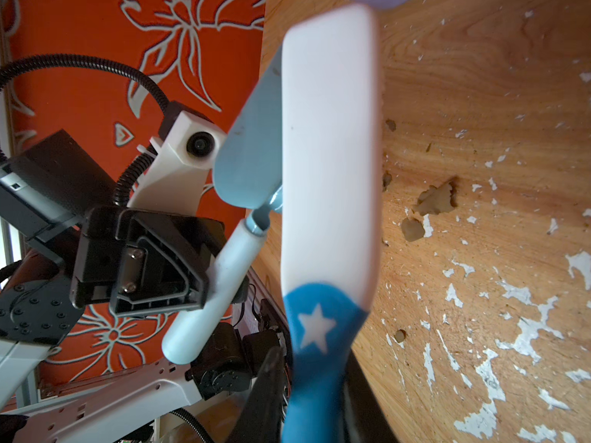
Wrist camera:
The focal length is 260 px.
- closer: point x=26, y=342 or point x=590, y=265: point x=590, y=265
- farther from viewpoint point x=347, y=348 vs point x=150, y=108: point x=150, y=108
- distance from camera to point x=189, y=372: 36.7 cm
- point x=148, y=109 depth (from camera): 54.3 cm
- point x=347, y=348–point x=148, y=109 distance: 62.0 cm
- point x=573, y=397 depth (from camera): 13.9 cm
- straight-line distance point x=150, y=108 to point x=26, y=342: 43.4 cm
